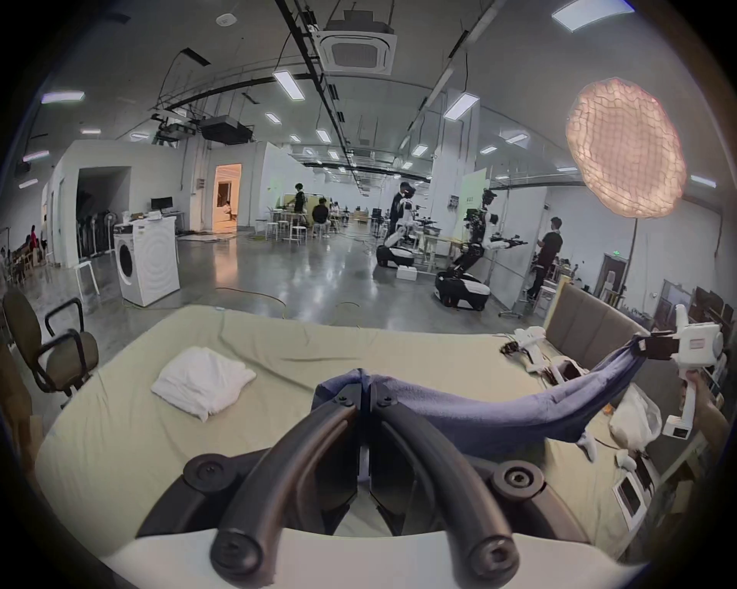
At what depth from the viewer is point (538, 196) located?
6.692ft

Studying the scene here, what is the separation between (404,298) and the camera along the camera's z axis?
2.682 metres

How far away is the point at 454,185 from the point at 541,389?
6.006m

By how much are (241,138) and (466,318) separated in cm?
748.4

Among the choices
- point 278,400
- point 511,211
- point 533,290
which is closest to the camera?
point 278,400

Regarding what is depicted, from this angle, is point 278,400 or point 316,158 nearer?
point 278,400

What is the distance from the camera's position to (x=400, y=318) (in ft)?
7.036

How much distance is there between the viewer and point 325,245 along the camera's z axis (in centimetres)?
524.3

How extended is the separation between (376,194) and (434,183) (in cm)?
213.1

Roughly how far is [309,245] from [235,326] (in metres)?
4.619

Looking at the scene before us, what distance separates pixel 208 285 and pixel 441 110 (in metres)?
6.982

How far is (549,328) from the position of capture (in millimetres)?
968

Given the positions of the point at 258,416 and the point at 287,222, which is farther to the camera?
the point at 287,222

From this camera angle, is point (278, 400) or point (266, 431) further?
point (278, 400)

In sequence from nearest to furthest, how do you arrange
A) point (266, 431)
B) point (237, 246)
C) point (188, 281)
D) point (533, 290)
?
1. point (266, 431)
2. point (188, 281)
3. point (533, 290)
4. point (237, 246)

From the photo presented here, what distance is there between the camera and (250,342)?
69.3cm

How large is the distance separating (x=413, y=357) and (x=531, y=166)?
9.388m

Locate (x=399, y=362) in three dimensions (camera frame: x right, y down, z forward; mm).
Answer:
(107, 234, 730)

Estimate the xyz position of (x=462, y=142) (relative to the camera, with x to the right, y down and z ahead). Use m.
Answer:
(2.637, -4.325, 4.795)

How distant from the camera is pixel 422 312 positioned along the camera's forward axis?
93.25 inches

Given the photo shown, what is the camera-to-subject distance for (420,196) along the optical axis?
669.0cm

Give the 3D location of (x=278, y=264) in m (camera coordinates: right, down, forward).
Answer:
(-1.493, -0.523, 3.385)

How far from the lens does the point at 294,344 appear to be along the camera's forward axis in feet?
2.427
